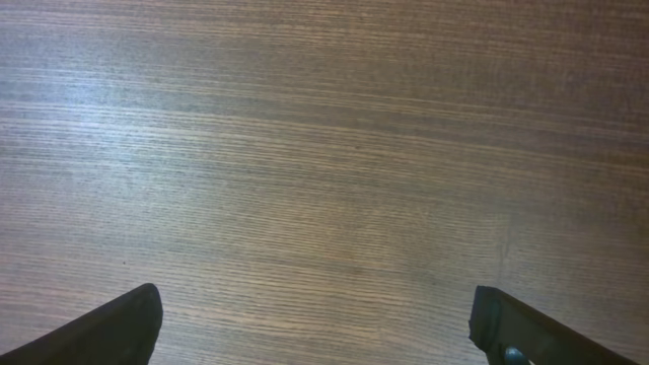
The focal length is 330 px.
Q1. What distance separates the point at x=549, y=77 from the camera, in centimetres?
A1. 22.2 centimetres

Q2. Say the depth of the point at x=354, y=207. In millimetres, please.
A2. 230 millimetres

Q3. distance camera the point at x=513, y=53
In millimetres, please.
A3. 223 millimetres

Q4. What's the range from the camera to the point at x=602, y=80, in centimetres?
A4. 22.0 centimetres

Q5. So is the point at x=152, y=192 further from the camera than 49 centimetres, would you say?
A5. No

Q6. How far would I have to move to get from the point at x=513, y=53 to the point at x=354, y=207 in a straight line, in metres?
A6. 0.152 metres

